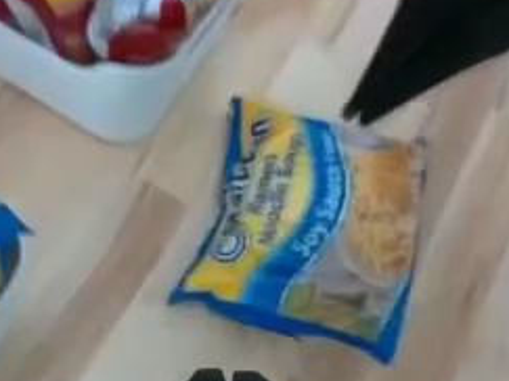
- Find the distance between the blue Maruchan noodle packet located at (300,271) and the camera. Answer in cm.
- 35.3 centimetres
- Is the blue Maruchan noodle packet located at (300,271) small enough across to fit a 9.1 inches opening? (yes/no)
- yes
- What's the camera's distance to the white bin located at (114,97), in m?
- 0.352 metres
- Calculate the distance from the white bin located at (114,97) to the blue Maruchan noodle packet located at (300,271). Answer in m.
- 0.132 metres
